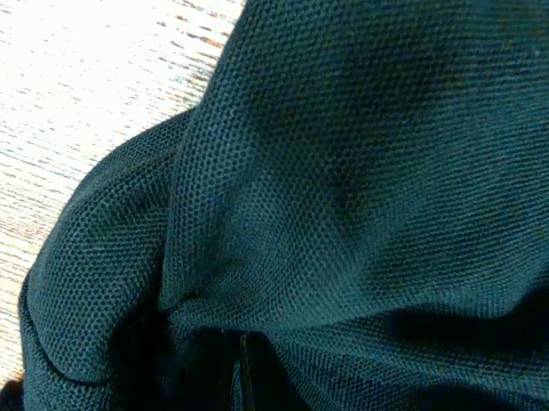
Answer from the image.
Measured from the camera, the spot at pixel (84,164) is 84 mm away.
Measured from the camera, the spot at pixel (341,131) is 70 mm away.
Measured from the camera, the spot at pixel (52,105) is 79 mm away.
Measured from the camera, the spot at pixel (420,41) is 66 mm away.
